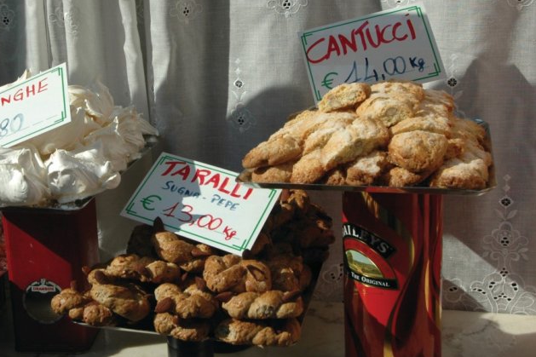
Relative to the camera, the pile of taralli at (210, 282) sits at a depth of 95.8 cm.
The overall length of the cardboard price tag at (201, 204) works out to 13.1 cm.
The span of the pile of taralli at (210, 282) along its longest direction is 25.3 cm.
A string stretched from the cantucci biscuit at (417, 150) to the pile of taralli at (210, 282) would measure 22.2 cm.
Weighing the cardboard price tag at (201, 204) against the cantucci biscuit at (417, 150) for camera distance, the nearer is the cantucci biscuit.
